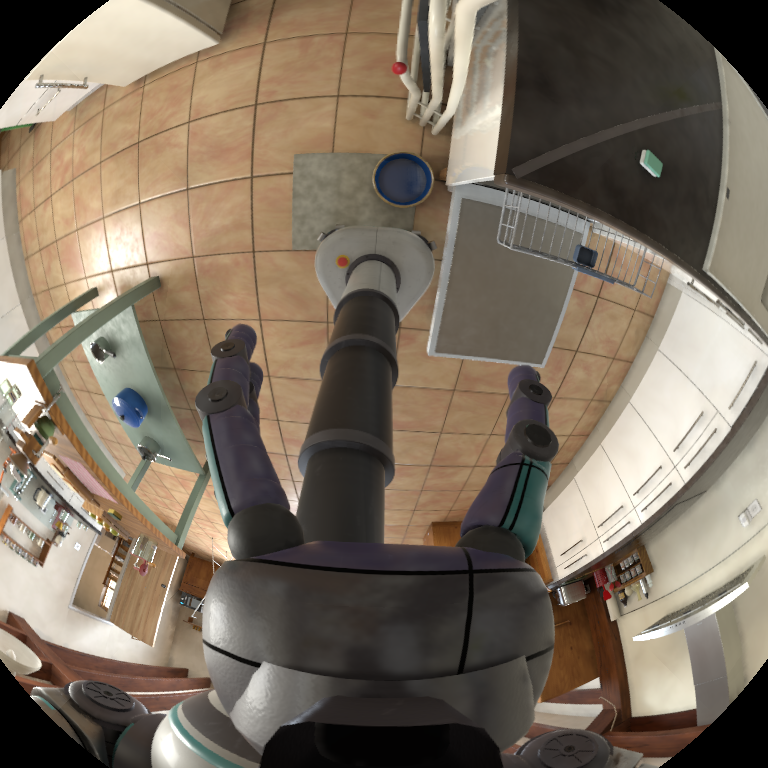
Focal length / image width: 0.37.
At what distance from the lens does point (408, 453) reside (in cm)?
185.3

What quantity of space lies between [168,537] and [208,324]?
1.318 metres

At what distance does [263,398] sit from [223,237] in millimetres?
931

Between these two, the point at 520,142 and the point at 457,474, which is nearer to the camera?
the point at 520,142

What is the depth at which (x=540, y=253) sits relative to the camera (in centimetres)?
55.5

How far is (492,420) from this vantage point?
1668 mm

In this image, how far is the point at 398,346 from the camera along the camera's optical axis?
4.490 ft

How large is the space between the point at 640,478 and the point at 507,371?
1.116 metres

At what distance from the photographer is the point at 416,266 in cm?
88.6

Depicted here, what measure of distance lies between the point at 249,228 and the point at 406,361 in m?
0.982

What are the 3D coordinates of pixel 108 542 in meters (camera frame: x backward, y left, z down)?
(-3.400, 6.041, 3.476)

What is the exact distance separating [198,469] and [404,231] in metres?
1.984

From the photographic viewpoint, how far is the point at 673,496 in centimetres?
84.6

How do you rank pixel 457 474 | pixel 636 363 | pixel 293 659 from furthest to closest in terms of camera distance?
pixel 457 474 > pixel 636 363 > pixel 293 659

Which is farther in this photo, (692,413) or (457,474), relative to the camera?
(457,474)

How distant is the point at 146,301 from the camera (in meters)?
1.171

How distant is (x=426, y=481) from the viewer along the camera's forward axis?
206.0cm

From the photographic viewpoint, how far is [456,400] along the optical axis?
5.156 feet

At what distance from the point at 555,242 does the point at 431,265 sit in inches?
21.20

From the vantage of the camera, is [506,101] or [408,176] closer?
[506,101]

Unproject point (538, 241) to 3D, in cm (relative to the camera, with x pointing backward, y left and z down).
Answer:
(-88.6, -59.3, -54.7)

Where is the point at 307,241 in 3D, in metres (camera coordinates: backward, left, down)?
(-1.057, 0.319, -0.595)

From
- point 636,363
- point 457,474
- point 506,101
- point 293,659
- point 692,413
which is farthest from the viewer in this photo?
point 457,474
